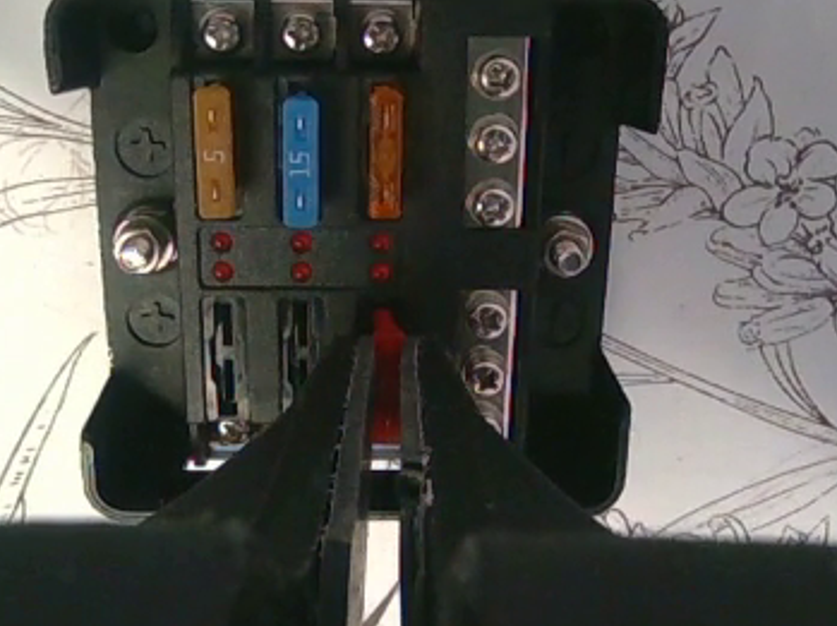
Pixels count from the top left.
From the end effector fingertips to the blue fuse it is 4.0 cm.
